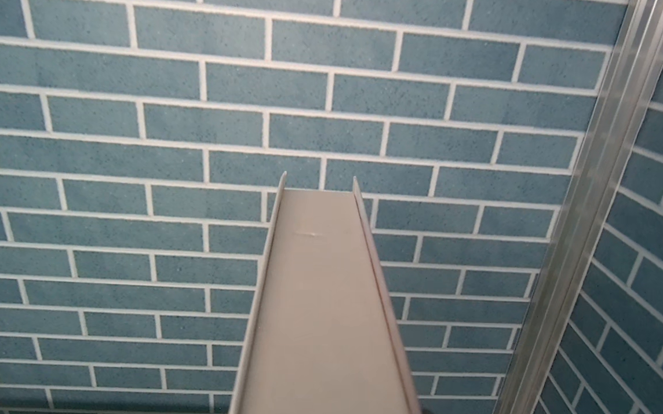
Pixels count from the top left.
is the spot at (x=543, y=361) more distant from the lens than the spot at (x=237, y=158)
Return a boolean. True
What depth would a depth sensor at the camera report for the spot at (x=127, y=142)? Roughly 15.8 in from the viewpoint.
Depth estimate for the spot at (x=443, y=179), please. 17.7 in from the camera.
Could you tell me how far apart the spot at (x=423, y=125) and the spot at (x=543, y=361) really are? Approximately 13.1 in.
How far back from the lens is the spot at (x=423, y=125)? 16.7 in or so.
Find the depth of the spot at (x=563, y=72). Approximately 16.4 in.
